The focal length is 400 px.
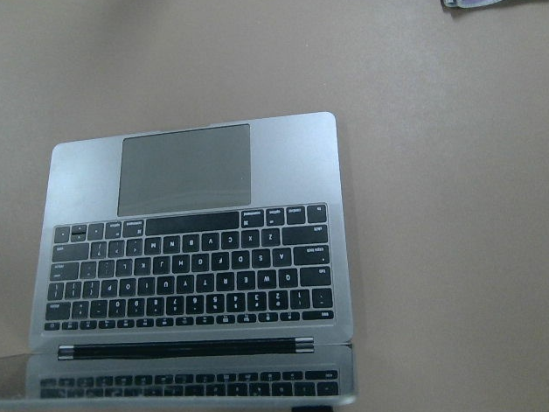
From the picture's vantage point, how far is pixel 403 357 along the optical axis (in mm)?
329

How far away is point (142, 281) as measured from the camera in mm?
378

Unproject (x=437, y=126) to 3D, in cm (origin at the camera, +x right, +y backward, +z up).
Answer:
(15.2, -37.7, 7.4)

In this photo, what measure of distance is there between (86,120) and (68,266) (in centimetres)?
16.3

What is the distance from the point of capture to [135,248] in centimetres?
38.8

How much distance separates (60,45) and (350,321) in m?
0.458

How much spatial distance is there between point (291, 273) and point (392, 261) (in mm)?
88

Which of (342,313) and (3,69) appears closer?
(342,313)

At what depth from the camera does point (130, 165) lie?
41.5 cm

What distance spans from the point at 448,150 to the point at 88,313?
36.7 centimetres

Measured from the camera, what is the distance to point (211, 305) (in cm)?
36.0

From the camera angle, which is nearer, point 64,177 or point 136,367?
point 136,367

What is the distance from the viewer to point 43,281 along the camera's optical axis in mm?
399

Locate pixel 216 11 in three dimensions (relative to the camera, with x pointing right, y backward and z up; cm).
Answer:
(-6.6, -45.9, 22.1)

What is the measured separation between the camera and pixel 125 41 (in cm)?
47.1

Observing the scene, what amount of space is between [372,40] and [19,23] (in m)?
0.438

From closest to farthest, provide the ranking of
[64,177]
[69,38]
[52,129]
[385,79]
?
[385,79] < [64,177] < [52,129] < [69,38]

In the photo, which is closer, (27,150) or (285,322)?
(285,322)

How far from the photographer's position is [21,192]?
1.442ft

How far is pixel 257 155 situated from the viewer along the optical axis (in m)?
0.392

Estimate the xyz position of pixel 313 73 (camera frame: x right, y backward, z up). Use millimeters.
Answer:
(40, -416, 136)

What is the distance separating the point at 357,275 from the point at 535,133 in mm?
204

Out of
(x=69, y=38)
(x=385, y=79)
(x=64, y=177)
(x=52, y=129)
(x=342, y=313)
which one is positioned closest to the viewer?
(x=342, y=313)
